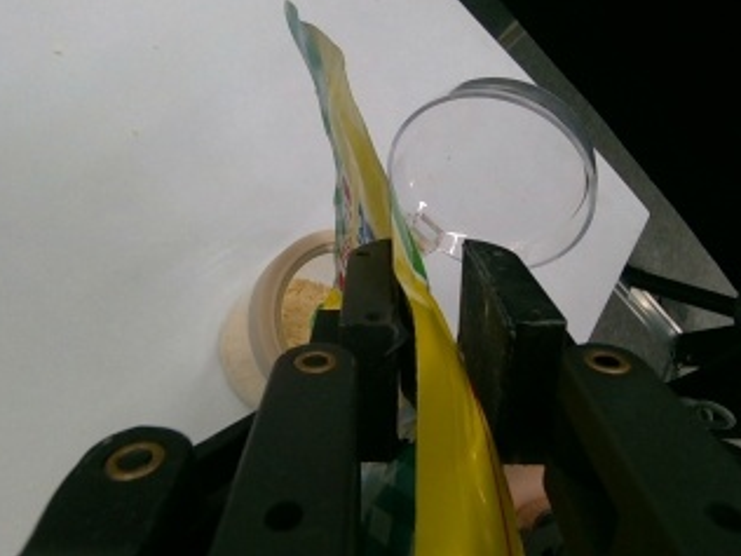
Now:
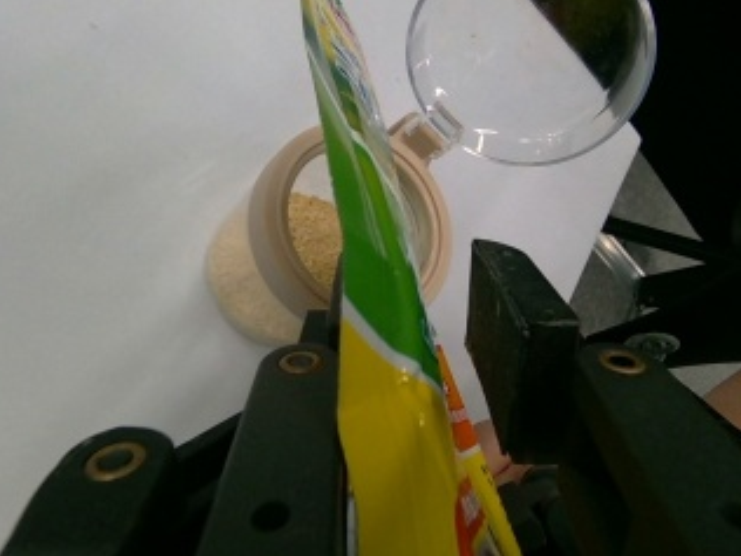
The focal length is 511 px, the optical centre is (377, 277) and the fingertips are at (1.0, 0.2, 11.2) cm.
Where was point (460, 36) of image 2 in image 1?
[437, 161]
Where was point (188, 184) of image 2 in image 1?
[207, 268]
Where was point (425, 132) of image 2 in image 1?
[412, 235]
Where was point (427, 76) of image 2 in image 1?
[411, 193]
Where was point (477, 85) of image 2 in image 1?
[454, 198]
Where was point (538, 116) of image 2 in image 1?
[509, 225]
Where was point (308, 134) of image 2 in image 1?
[313, 237]
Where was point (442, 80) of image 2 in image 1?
[423, 196]
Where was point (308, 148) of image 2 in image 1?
[311, 249]
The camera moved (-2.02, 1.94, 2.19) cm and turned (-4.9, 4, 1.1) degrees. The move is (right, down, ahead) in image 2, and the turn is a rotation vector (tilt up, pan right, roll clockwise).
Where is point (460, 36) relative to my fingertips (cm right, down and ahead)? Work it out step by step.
Match in image 1: (437, 161)
Lens distortion: small
Corrected for the turn = (437, 161) rotated by (4.9, -4, -1.1) degrees = (399, 114)
Shift in y = 114 - 36 = 78 px
Pixels from centre = 114 - 277 = -163 px
Depth = (focal length * move down - pixels from centre * move ahead) / shift = (511 * 1.94 - (-163) * 2.19) / 78 = (991.34 - (-356.97)) / 78 = 1348.31 / 78 = 17.3 cm
Right of the camera = (x - centre x) * depth / focal length = (460 - 377) * 17.3 / 511 = 2.8 cm
Down from the camera = (y - centre y) * depth / focal length = (36 - 277) * 17.3 / 511 = -8.2 cm
From the fingertips = (right, down, depth) - fingertips = (2.8, -8.2, 17.3) - (1.0, 0.2, 11.2) = (1.8, -8.4, 6.1) cm
Would closing now pinch that exact spot? no
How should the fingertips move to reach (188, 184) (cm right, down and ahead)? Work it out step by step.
Match in image 1: (207, 268)
Lens distortion: small
Corrected for the turn = (207, 268) rotated by (4.9, -4, -1.1) degrees = (165, 227)
Shift in y = 227 - 184 = 43 px
Pixels from centre = 227 - 277 = -50 px
Depth = (focal length * move down - pixels from centre * move ahead) / shift = (511 * 1.94 - (-50) * 2.19) / 43 = (991.34 - (-109.5)) / 43 = 1100.84 / 43 = 25.6 cm
Right of the camera = (x - centre x) * depth / focal length = (188 - 377) * 25.6 / 511 = -9.5 cm
Down from the camera = (y - centre y) * depth / focal length = (184 - 277) * 25.6 / 511 = -4.7 cm
From the fingertips = (right, down, depth) - fingertips = (-9.5, -4.7, 25.6) - (1.0, 0.2, 11.2) = (-10.5, -4.9, 14.4) cm
Would closing now pinch that exact spot? no
